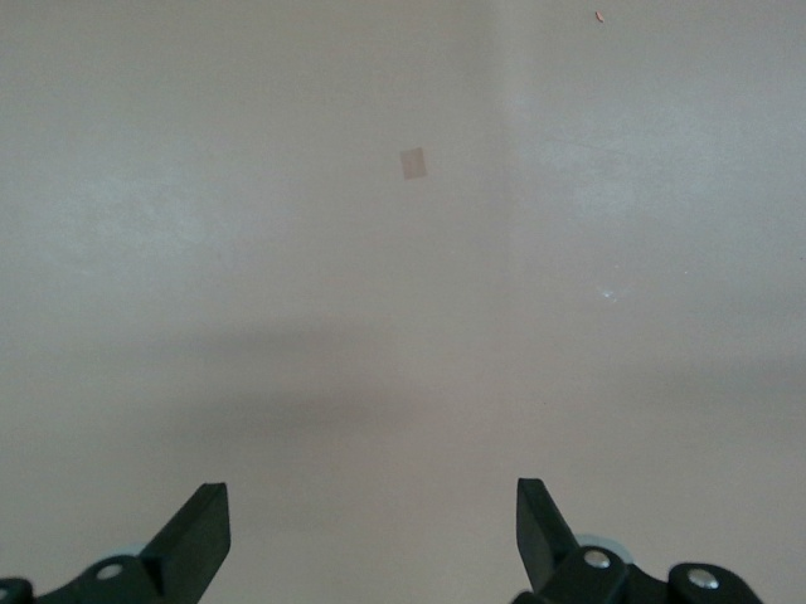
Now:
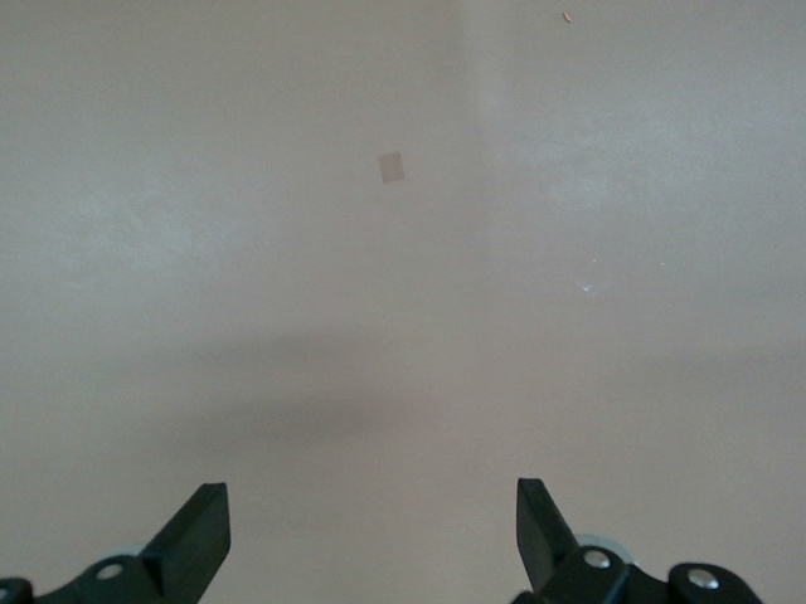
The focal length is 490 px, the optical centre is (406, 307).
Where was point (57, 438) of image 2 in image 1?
[58, 427]
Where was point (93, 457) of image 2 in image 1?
[95, 448]
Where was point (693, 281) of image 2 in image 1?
[716, 291]
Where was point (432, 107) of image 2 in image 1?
[457, 103]
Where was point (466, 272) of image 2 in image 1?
[485, 273]
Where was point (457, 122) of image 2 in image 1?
[483, 120]
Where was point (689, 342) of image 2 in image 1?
[709, 354]
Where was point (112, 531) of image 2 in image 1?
[111, 525]
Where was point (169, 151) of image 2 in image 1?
[185, 138]
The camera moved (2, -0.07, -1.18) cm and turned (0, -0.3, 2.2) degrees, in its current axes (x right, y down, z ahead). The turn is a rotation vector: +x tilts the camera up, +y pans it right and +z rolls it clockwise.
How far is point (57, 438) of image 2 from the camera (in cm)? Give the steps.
In image 1: (58, 427)
Lens distortion: small
Without the rotation = (58, 427) rotated by (0, 0.3, -2.2) degrees = (67, 440)
Parallax in x = 67 - 57 = 10 px
Pixels from centre = 67 - 406 = -339 px
Depth = (focal length · move right - pixels from centre · move ahead) / parallax = (490 · 2 - (-339) · (-1.18)) / 10 = (980 - 400.02) / 10 = 579.98 / 10 = 58.0 cm
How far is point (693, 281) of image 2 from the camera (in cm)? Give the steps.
In image 1: (716, 291)
Lens distortion: small
Without the rotation = (716, 291) rotated by (0, 0.3, -2.2) degrees = (719, 279)
Parallax in x = 719 - 693 = 26 px
Pixels from centre = 719 - 406 = 313 px
Depth = (focal length · move right - pixels from centre · move ahead) / parallax = (490 · 2 - 313 · (-1.18)) / 26 = (980 - (-369.34)) / 26 = 1349.34 / 26 = 51.9 cm
